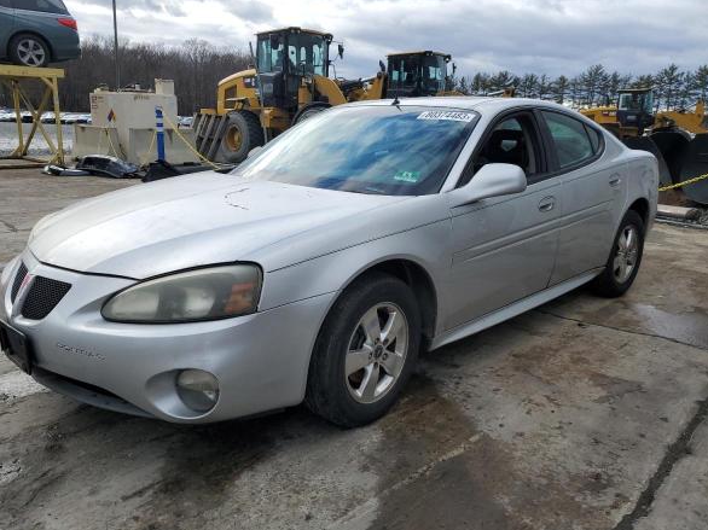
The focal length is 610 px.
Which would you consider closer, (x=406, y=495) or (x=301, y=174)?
(x=406, y=495)

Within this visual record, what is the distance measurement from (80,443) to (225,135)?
1416cm

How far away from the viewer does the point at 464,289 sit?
3.16 m

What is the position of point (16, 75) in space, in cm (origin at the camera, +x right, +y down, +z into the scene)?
(-692, -389, 1248)

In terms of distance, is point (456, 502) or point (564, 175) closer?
point (456, 502)

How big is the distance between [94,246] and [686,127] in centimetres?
2097

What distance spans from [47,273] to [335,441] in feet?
4.50

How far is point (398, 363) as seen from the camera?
2857 millimetres

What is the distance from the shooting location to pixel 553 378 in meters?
3.38

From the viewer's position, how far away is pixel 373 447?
2620 millimetres

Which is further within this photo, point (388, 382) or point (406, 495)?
point (388, 382)

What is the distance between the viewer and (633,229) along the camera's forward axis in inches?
188

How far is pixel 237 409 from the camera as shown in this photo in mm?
2294

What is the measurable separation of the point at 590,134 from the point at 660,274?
199 centimetres

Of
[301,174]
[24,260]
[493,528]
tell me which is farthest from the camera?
[301,174]

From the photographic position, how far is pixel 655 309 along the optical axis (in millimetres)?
4619

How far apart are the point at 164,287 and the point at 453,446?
1.39 m

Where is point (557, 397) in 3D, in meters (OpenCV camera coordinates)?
(1.05, 0.68, 3.15)

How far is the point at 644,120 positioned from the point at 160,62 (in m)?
66.8

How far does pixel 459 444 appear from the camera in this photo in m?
2.66

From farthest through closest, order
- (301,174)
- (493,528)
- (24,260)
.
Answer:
(301,174)
(24,260)
(493,528)

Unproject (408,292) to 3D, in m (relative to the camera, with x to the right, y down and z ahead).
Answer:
(0.25, 0.13, 2.81)

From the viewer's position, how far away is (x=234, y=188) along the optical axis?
3176 mm
